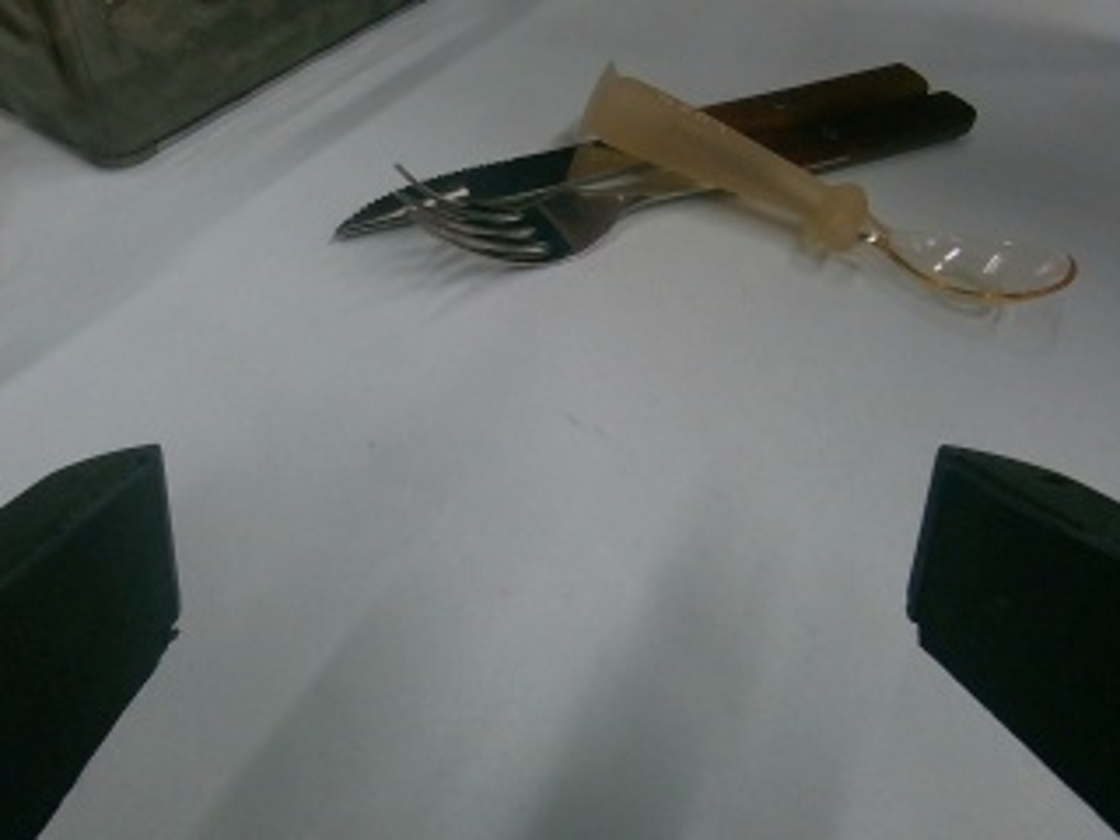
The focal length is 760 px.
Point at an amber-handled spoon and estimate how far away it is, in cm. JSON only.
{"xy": [995, 271], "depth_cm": 20.4}
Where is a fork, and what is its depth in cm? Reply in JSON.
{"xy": [537, 232], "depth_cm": 19.2}
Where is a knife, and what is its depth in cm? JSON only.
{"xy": [866, 113], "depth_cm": 23.5}
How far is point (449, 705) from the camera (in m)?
0.123
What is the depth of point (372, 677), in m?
0.125
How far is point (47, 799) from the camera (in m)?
0.065
